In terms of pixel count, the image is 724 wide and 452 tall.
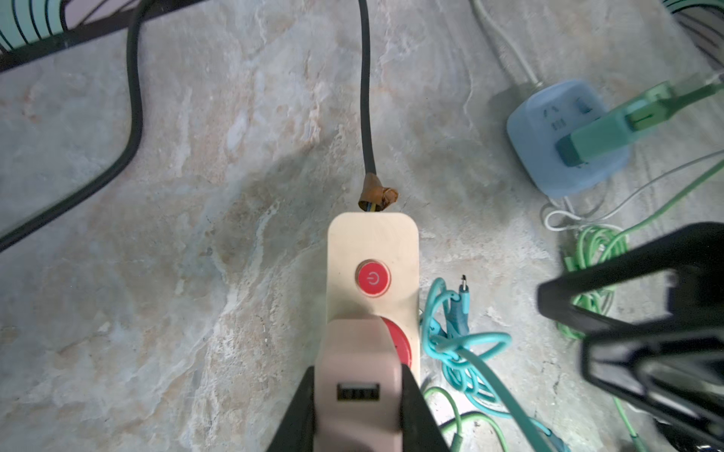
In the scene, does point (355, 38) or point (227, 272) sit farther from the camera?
point (355, 38)

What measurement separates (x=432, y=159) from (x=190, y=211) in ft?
0.720

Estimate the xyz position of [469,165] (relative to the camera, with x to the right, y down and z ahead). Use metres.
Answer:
(0.112, -0.061, 0.254)

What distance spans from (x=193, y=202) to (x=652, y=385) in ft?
0.882

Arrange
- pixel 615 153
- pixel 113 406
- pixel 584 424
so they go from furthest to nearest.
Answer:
pixel 615 153, pixel 584 424, pixel 113 406

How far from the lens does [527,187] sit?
260 millimetres

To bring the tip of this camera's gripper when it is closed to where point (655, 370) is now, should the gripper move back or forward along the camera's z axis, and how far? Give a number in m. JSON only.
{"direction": "back", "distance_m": 0.017}

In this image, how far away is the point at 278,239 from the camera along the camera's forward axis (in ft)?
0.695

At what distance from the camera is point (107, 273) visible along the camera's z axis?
0.190 metres

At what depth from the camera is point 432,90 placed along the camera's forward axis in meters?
0.264

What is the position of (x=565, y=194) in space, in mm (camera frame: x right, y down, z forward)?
(205, -33, 249)

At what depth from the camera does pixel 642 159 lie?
29.3cm

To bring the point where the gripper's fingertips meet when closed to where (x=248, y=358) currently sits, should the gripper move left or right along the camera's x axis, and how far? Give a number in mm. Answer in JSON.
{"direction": "left", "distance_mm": 82}

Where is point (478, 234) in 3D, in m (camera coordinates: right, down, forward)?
(0.115, 0.003, 0.241)

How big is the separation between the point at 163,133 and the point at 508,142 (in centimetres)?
32.8

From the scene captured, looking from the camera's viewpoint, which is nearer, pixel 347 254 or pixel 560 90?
pixel 347 254

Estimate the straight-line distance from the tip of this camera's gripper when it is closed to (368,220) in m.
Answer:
0.064

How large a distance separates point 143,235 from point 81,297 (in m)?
0.056

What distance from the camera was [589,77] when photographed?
0.994 feet

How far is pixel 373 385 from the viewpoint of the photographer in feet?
0.239

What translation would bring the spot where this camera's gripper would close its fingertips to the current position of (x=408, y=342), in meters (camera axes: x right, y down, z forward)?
(0.025, -0.001, 0.026)

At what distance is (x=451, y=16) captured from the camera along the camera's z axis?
28.6cm

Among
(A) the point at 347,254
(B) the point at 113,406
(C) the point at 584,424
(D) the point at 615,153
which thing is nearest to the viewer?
(A) the point at 347,254

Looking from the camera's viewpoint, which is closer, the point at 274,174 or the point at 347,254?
the point at 347,254

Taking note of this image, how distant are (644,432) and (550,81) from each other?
1.120 feet

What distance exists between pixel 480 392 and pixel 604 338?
0.156m

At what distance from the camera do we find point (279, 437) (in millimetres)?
63
